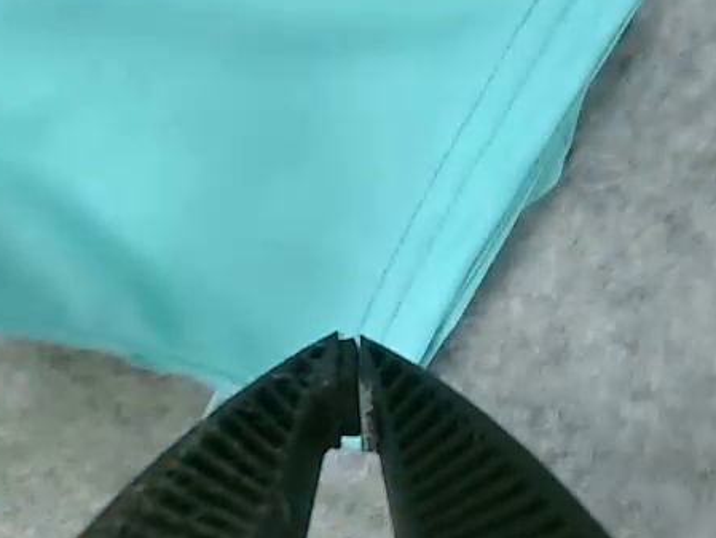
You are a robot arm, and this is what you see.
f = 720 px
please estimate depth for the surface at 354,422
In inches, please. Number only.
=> 5.1
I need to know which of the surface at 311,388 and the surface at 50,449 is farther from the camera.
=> surface at 50,449
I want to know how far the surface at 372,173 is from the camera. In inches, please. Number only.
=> 7.4
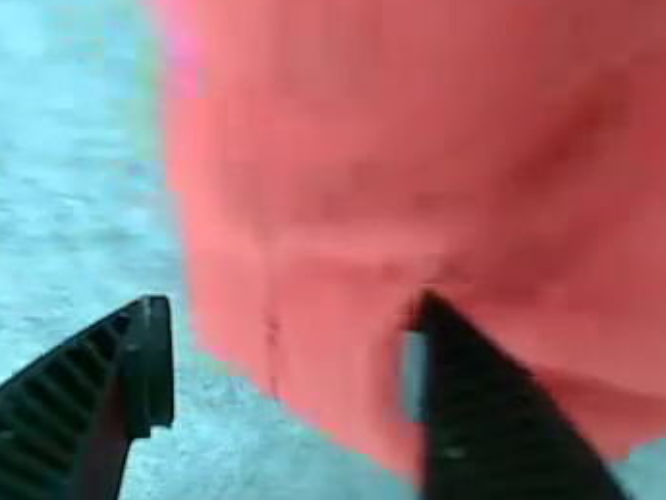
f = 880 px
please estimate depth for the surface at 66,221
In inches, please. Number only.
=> 6.4
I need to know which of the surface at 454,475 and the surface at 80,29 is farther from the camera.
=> surface at 80,29
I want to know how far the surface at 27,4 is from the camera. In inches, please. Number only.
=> 5.0
